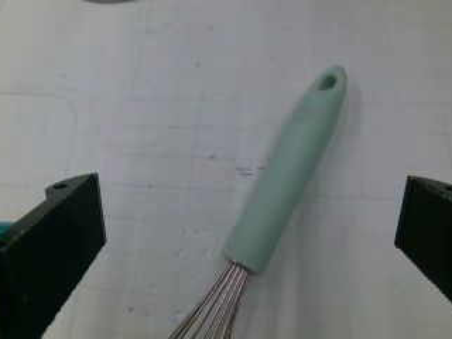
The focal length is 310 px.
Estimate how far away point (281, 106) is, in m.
0.191
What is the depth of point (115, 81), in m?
0.214
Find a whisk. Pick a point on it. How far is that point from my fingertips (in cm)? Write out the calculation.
Where the fingertips would meet: pixel (245, 189), depth ≈ 11.4 cm
Whisk: pixel (249, 249), depth ≈ 13.9 cm
Forward = object depth - fingertip depth = 13.9 - 11.4 = 2.5 cm
Right of the fingertips ≈ 0.4 cm
Down from the fingertips ≈ 2.9 cm
Straight-line distance = √(forward² + right² + down²) = √(2.5² + 0.4² + 2.9²) = 3.8 cm
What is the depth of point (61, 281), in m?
0.069
